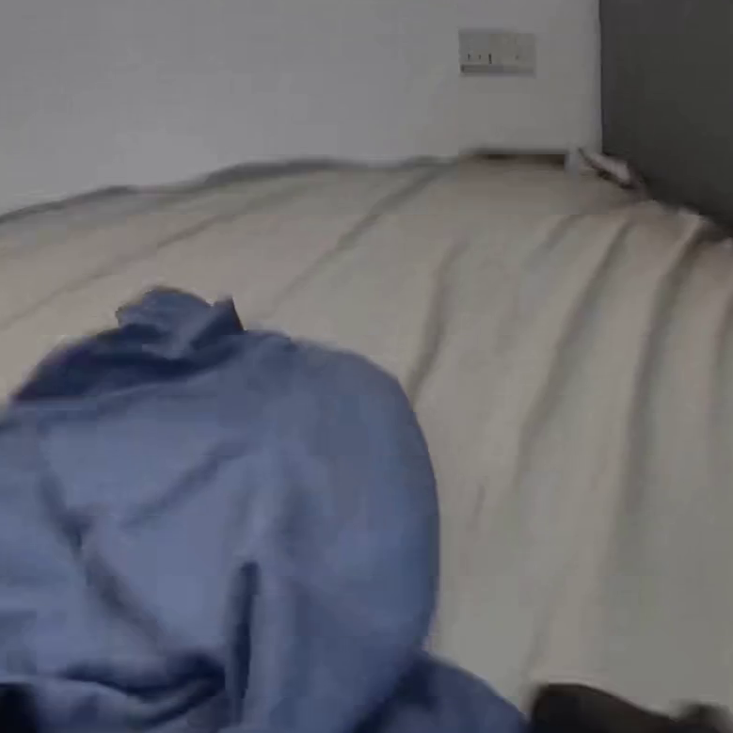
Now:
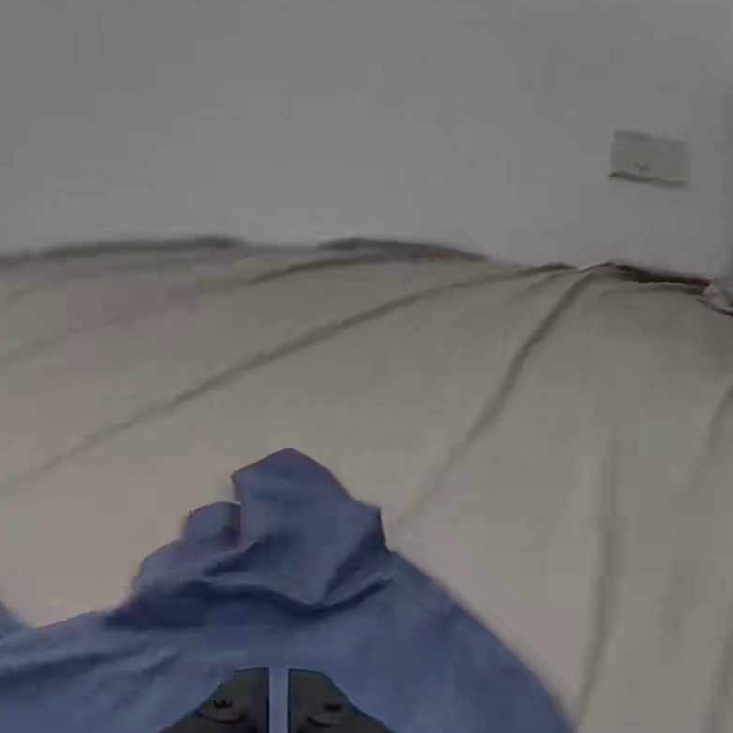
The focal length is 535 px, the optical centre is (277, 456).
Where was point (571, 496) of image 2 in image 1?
[408, 278]
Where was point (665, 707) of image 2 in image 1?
[502, 383]
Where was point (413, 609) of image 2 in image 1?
[261, 346]
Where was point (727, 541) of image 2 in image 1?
[561, 291]
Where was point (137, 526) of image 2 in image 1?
[43, 356]
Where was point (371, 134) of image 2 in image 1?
[237, 72]
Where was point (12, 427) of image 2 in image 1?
out of view
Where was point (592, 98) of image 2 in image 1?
[434, 9]
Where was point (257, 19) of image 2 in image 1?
out of view
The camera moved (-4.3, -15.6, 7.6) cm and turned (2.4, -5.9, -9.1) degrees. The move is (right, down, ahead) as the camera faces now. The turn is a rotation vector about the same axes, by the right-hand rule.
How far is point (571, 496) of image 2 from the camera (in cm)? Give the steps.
In image 1: (408, 278)
Lens distortion: too large to triangulate
Depth by eye: about 39.3 cm
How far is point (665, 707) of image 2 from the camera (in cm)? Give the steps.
In image 1: (502, 383)
Lens distortion: too large to triangulate
Depth by eye: about 23.8 cm
